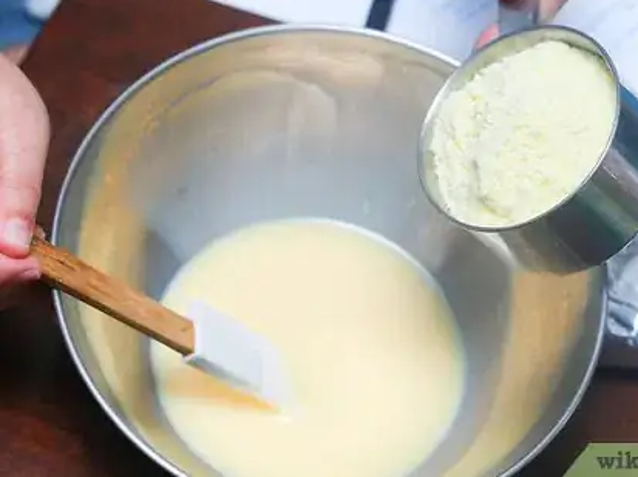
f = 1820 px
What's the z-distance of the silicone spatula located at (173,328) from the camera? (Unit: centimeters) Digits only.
82.0
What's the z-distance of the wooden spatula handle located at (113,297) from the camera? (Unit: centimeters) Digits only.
78.5
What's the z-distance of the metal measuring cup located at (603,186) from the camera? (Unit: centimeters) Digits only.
77.1
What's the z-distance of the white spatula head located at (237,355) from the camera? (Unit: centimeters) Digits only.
85.8
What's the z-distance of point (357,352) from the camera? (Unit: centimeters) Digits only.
92.0
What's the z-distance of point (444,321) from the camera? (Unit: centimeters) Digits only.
94.6
